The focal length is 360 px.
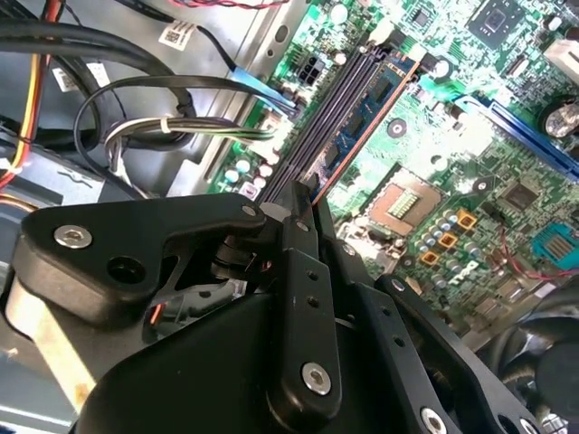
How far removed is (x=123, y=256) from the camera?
0.07m

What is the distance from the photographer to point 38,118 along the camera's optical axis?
157 mm

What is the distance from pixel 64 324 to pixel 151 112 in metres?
0.18

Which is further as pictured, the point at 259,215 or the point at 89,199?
the point at 89,199

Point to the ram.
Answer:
(365,113)

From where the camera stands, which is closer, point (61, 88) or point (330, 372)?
point (330, 372)

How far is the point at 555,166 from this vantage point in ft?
0.74

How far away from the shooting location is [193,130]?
6.17 inches

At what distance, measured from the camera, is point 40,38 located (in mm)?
137

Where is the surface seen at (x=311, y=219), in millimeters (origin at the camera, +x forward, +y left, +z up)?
(133, -9, -1)

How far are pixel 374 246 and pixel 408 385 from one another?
191 millimetres

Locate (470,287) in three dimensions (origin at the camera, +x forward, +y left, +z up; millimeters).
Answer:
(287, -147, -58)

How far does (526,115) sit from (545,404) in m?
0.17

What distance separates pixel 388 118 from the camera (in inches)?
8.39

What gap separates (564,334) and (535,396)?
4.1 cm

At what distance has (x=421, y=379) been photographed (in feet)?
0.24

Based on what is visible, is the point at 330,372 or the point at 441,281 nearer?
the point at 330,372

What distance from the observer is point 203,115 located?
222mm
